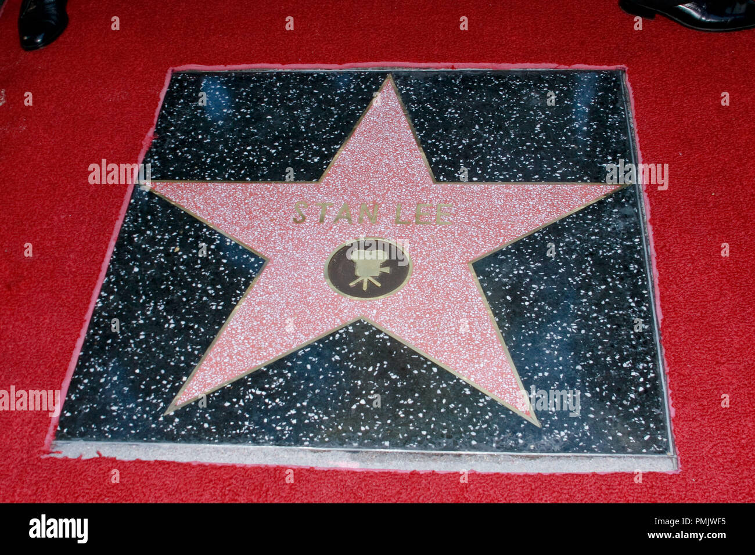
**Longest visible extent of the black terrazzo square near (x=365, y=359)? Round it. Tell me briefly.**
Somewhere around 0.9 meters.

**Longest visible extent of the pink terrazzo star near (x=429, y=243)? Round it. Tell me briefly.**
Somewhere around 0.8 meters.

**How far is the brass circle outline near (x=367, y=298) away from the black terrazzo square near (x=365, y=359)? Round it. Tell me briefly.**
About 0.1 meters apart.

